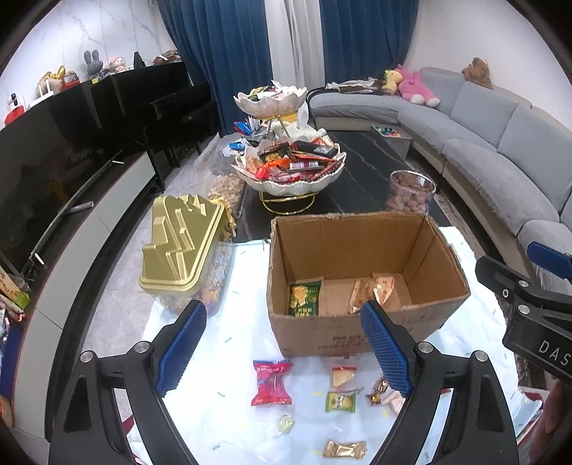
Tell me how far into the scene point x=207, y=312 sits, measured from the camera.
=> 0.360 m.
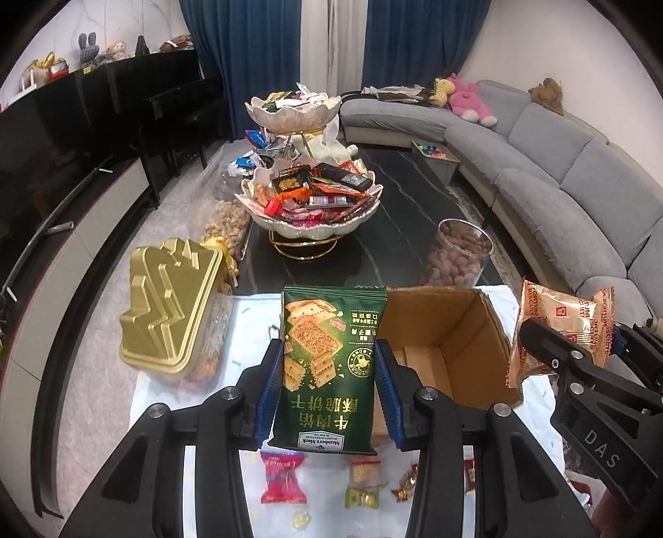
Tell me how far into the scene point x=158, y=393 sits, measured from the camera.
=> 0.307 m.
